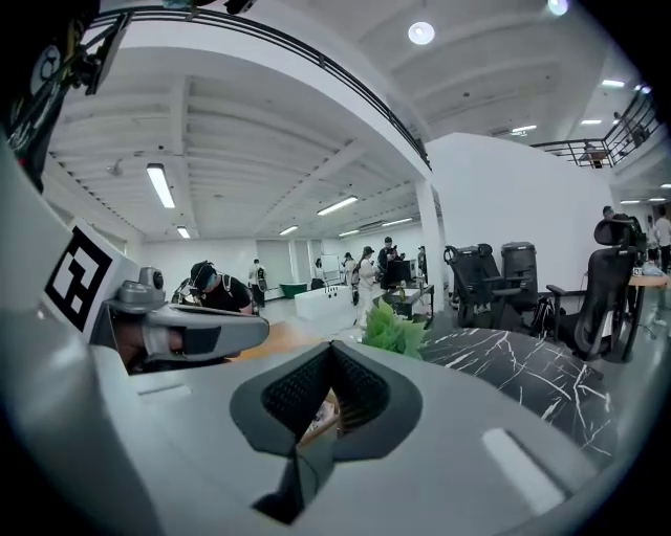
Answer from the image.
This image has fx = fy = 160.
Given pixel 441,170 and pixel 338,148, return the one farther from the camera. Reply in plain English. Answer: Pixel 441,170 is further.
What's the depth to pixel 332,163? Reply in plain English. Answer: Looks like 1.99 m.
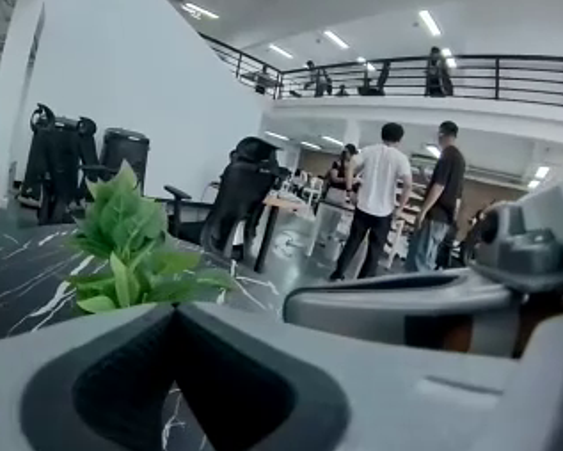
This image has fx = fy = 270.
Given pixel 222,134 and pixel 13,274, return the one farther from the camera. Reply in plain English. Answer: Pixel 222,134 is further.
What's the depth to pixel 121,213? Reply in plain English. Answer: Looks like 0.30 m.
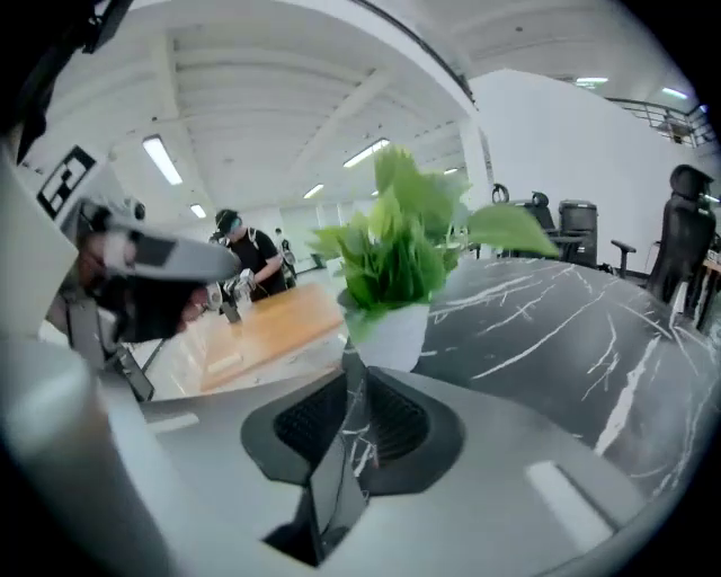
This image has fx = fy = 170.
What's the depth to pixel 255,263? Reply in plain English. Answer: Looks like 1.35 m.
